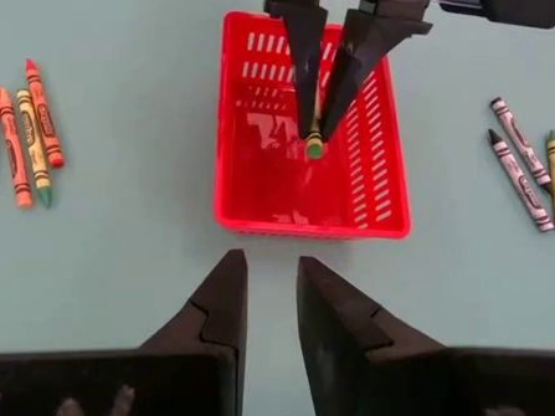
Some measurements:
**Question:** I'd like the distance from the camera to the surface at column 246, row 209.
a) 14.6 cm
b) 27.7 cm
**Answer:** b

**Question:** Does the surface at column 478, row 154 lie farther from the camera than the surface at column 41, row 281?
a) No
b) Yes
**Answer:** b

**Question:** is the camera less than 20 cm away from the surface at column 442, row 240
a) Yes
b) No
**Answer:** b

**Question:** depth from camera for the surface at column 239, row 40
a) 27.8 cm
b) 51.7 cm
c) 96.4 cm
**Answer:** a

